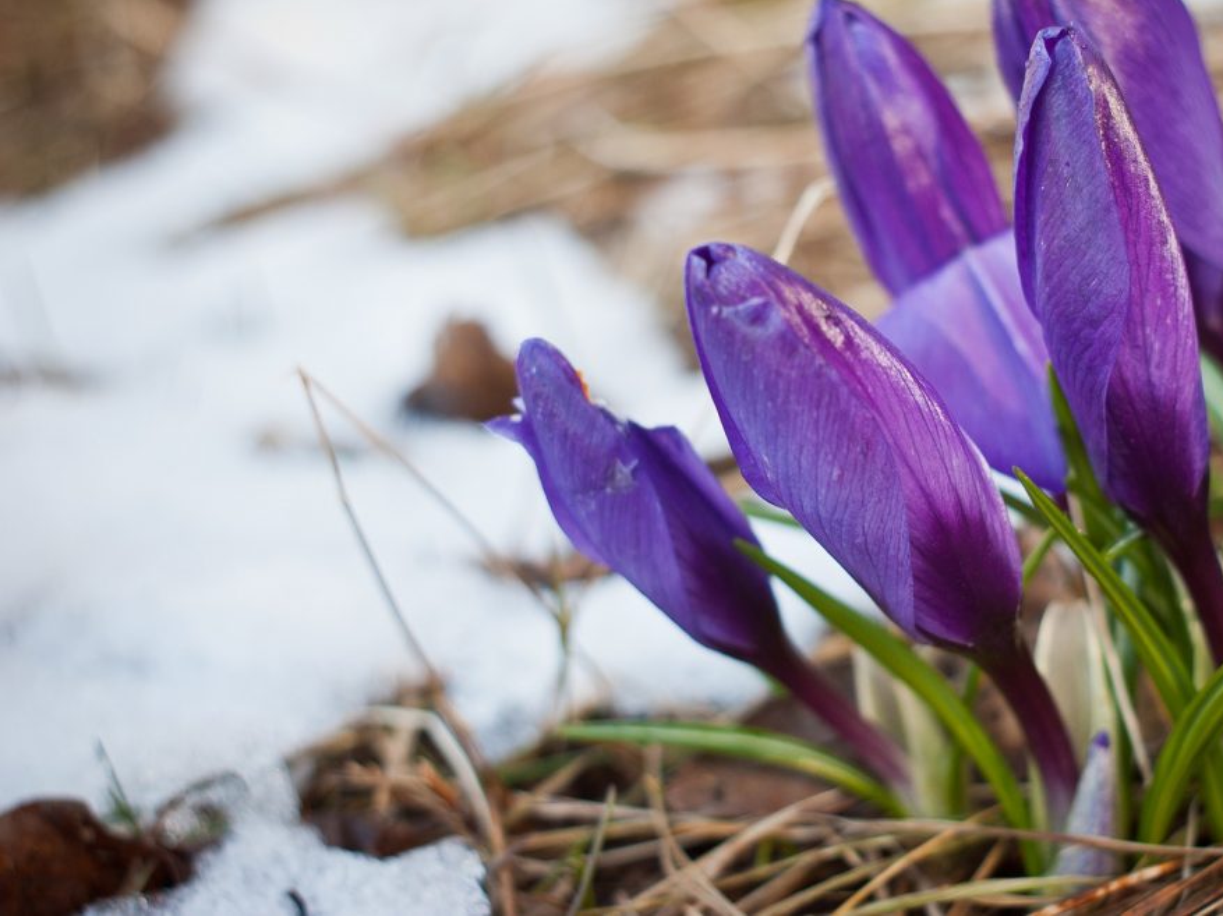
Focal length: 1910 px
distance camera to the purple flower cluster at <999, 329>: 179 millimetres
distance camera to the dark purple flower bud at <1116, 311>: 158 millimetres
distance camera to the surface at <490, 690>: 237 millimetres
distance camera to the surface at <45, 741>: 228 millimetres
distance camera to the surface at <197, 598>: 257 millimetres
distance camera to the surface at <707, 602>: 180 millimetres
